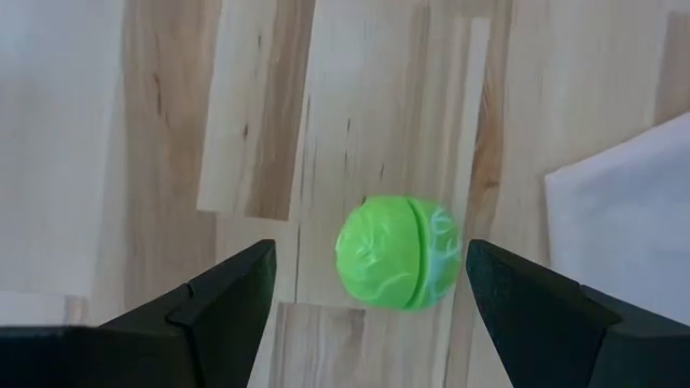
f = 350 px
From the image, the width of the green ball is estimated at 2.0 in.
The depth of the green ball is 5.4 in.
